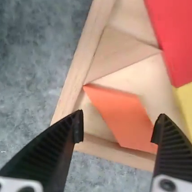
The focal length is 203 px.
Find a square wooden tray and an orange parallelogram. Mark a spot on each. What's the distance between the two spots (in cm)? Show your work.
Square wooden tray: pixel (85, 53), depth ≈ 11.6 cm
Orange parallelogram: pixel (127, 119), depth ≈ 12.7 cm
Gap in the image plane ≈ 4.7 cm
Depth gap = 12.7 − 11.6 = 1.1 cm
Total distance = √(gap in the image plane² + depth gap²) = √(4.7² + 1.1²) = 4.8 cm
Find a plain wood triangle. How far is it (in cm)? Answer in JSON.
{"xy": [122, 49], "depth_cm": 11.6}
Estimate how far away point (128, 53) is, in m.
0.117
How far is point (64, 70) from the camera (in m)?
0.121
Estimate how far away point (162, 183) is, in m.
0.070
